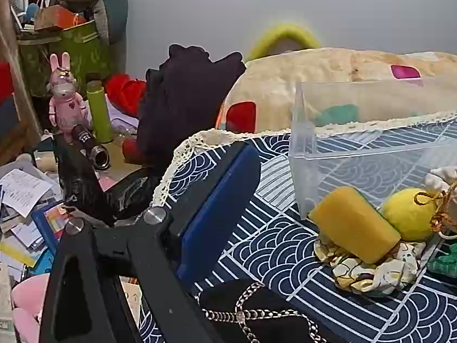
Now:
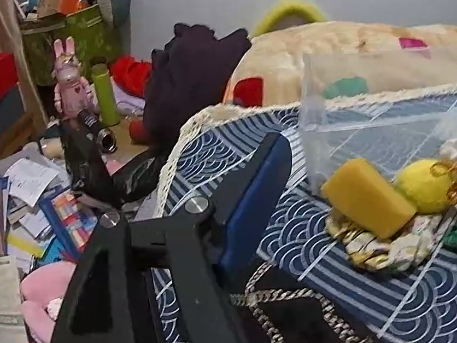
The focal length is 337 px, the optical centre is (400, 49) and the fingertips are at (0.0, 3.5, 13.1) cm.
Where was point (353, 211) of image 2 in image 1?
[339, 236]
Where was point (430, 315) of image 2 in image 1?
[413, 337]
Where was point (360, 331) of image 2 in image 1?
out of view
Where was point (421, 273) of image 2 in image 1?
[405, 297]
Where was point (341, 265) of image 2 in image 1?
[327, 287]
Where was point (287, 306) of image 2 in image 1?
[273, 324]
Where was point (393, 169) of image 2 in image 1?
[380, 197]
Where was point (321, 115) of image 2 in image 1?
[311, 142]
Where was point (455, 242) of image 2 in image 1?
[438, 268]
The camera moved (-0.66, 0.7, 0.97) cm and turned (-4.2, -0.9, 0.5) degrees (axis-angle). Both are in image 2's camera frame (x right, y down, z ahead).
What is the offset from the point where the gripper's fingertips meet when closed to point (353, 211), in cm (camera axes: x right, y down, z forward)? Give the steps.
Same point in image 1: (339, 236)
Lens distortion: too large to triangulate
Estimated depth ~ 22.8 cm
Right of the camera ~ -3.5 cm
Down from the camera ~ 12.0 cm
From the fingertips = (right, down, depth) - fingertips = (-3.5, 12.0, 22.8) - (0.0, 3.5, 13.1) = (-3.5, 8.5, 9.7) cm
Between the fingers? no
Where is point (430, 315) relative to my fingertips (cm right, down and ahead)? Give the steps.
Same point in image 1: (413, 337)
Lens distortion: too large to triangulate
Estimated depth ~ 17.4 cm
Right of the camera ~ 2.0 cm
Down from the camera ~ 17.9 cm
From the fingertips = (right, down, depth) - fingertips = (2.0, 17.9, 17.4) - (0.0, 3.5, 13.1) = (2.0, 14.4, 4.3) cm
Between the fingers? no
